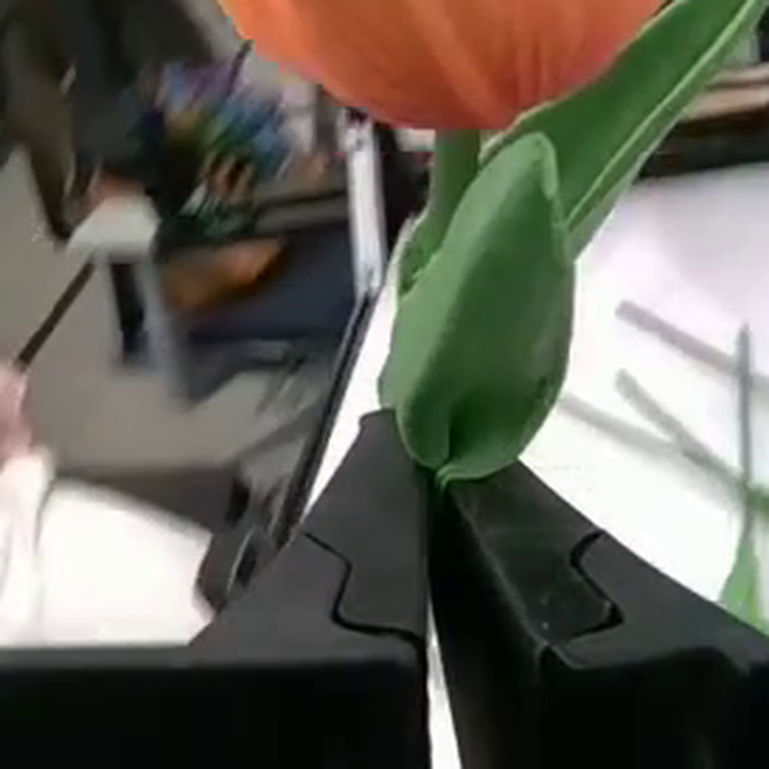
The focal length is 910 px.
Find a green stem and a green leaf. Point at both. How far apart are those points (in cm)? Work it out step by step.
Green stem: at (456, 144), depth ≈ 9.1 cm
Green leaf: at (481, 335), depth ≈ 9.0 cm
Gap in the image plane ≈ 1.9 cm
Depth gap = 9.1 - 9.0 = 0.1 cm
Distance = sqrt(gap in the image plane^2 + depth gap^2) = sqrt(1.9^2 + 0.1^2) = 1.9 cm
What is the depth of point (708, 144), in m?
0.79
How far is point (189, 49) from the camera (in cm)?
163.3
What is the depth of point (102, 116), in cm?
88.5
